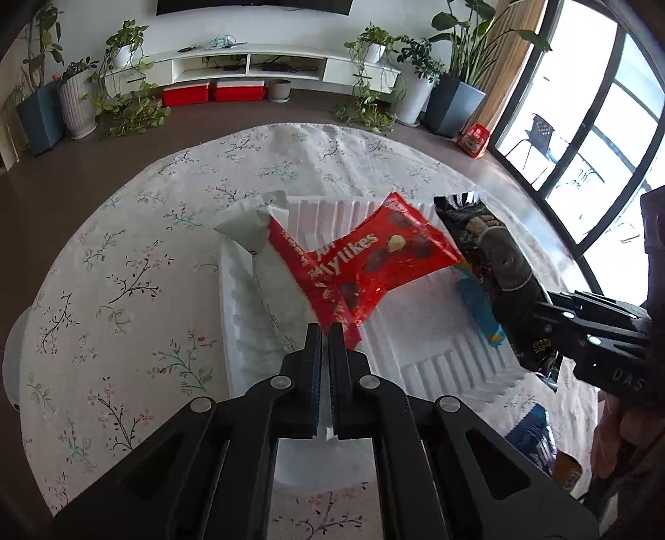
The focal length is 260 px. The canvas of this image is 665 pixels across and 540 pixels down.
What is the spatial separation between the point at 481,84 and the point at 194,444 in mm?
2551

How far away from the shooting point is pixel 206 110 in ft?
4.466

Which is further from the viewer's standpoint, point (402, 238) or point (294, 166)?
point (294, 166)

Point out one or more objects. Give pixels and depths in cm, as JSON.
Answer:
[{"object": "low white TV shelf", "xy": [258, 67], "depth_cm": 135.6}, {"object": "white ribbed tray", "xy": [441, 362], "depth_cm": 18.5}, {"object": "floral cloth", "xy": [125, 266], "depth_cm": 17.9}]

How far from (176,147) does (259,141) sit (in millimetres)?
1133

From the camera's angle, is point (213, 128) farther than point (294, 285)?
Yes

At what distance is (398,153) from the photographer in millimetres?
377

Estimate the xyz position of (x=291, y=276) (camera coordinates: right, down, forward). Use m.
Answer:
(-0.021, 0.006, 0.162)

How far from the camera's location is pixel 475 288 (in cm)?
20.5

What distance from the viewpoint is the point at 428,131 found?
1824 mm

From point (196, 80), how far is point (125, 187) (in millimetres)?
1736

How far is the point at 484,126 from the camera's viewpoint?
1.762m

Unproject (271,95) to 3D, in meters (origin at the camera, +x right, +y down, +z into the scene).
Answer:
(-0.386, -1.229, 1.527)

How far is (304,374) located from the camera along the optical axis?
0.081 meters

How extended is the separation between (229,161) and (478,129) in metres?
2.159

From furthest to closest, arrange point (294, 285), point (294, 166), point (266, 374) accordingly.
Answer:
point (294, 166)
point (294, 285)
point (266, 374)

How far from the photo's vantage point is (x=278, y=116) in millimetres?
1419

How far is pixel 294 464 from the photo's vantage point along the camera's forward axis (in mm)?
128
